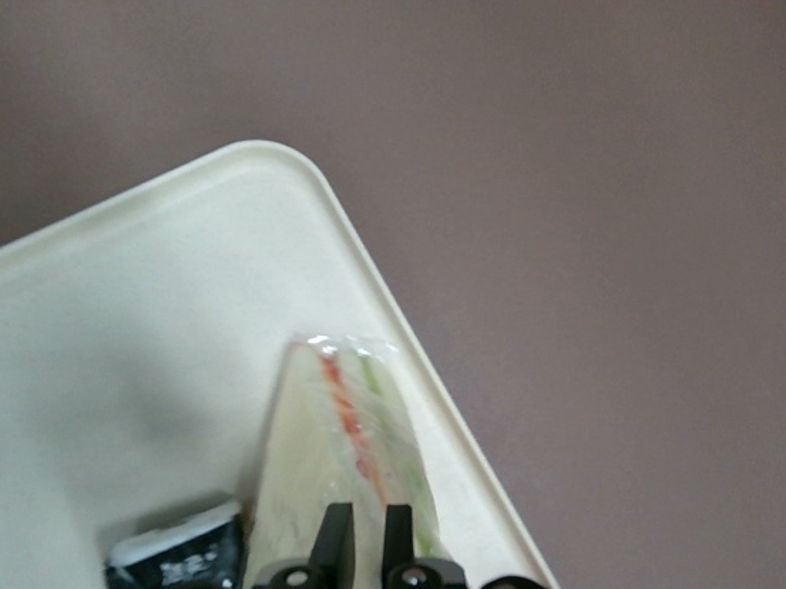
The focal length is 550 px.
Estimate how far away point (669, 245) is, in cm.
32.9
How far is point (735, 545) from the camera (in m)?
0.326
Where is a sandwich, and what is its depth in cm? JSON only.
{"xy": [345, 428], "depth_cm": 20.4}
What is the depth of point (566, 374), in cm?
30.6
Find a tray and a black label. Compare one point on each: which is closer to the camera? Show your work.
Tray: at (103, 343), depth: about 24.8 cm
Black label: at (174, 566), depth: about 22.1 cm
Compare the depths: 22.1 < 24.8
Closer to the camera: black label
